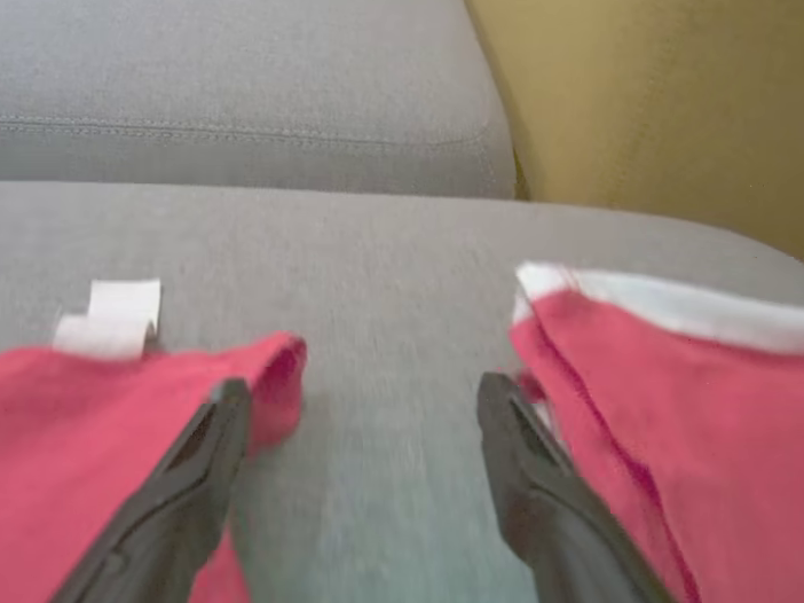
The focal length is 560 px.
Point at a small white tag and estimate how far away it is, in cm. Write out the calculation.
Location: (115, 308)
Edge pixels: (60, 318), (157, 318)
Span in the image = 157 - 60 = 97 px
True span ≈ 3.4 cm
Depth = focal length * true span / span in the image = 560 * 3.4 / 97 = 19.6 cm
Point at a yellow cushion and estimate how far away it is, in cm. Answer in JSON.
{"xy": [709, 38], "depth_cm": 33.3}
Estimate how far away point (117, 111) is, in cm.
40.1
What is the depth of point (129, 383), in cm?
17.7
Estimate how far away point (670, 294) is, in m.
0.17
